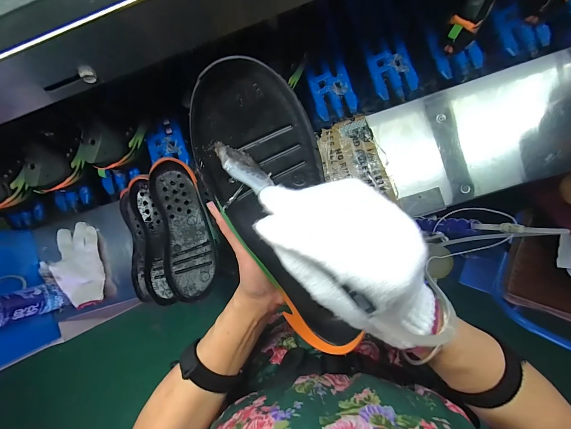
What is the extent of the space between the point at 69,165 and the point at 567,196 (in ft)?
3.653

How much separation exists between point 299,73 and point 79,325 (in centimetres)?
84.0

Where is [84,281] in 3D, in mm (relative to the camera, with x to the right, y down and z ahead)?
(-455, 152, 615)

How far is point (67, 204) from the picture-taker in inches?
27.04

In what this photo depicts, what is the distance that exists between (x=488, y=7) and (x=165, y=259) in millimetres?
778

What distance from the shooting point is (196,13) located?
43.3 cm

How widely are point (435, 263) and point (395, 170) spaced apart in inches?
27.00

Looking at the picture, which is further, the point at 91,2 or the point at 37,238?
the point at 37,238

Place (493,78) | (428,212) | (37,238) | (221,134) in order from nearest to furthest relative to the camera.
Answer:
(221,134), (428,212), (37,238), (493,78)

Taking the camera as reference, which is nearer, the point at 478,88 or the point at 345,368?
the point at 345,368

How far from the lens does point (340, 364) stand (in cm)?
31.2

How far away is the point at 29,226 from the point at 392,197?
0.915m

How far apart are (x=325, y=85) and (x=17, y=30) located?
0.525 meters

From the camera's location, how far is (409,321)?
0.661 ft

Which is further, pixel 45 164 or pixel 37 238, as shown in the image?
pixel 37 238

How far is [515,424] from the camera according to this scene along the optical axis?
252 mm

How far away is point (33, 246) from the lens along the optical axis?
26.19 inches

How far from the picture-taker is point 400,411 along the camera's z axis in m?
0.202

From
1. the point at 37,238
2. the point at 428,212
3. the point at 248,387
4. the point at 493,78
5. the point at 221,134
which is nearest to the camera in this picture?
the point at 221,134

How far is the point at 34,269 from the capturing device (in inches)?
25.95

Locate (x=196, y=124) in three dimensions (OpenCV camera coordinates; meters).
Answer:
(-0.068, -0.069, 0.208)

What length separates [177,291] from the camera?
19.19 inches

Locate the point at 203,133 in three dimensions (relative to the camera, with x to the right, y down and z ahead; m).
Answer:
(-0.065, -0.064, 0.217)
